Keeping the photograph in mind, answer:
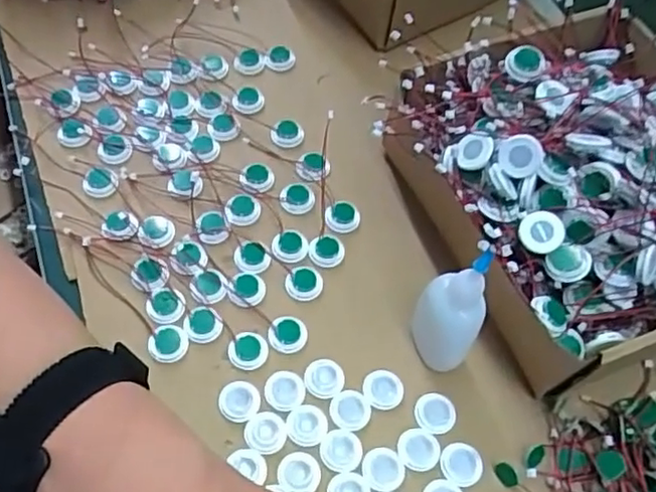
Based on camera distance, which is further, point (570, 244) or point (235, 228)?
point (235, 228)

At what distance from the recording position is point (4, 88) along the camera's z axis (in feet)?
1.503

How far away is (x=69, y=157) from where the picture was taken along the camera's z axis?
430mm

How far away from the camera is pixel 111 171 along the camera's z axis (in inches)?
17.03

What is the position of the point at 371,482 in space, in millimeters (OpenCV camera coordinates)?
(23, 128, 349)

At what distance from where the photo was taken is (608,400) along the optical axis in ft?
1.258

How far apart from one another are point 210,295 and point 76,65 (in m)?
0.217

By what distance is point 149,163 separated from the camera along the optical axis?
17.21 inches

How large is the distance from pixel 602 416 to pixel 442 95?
0.207m

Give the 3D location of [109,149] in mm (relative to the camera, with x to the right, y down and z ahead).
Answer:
(-151, -66, 440)

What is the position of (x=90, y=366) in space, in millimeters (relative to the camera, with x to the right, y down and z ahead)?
(-103, 52, 273)

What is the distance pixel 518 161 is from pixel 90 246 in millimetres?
257

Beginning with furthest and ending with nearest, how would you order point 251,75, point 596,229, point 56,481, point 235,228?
point 251,75 > point 235,228 > point 596,229 > point 56,481

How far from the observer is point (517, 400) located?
0.383 meters

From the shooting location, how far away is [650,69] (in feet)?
1.476

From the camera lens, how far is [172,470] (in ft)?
0.841

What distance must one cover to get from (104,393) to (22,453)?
3.8 centimetres

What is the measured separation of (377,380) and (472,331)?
0.213 ft

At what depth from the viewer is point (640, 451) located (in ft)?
1.186

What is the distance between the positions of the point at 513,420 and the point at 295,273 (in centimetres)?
15.4

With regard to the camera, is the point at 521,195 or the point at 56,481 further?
the point at 521,195

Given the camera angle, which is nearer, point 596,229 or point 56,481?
point 56,481

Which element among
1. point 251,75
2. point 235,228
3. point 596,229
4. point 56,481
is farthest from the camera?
point 251,75
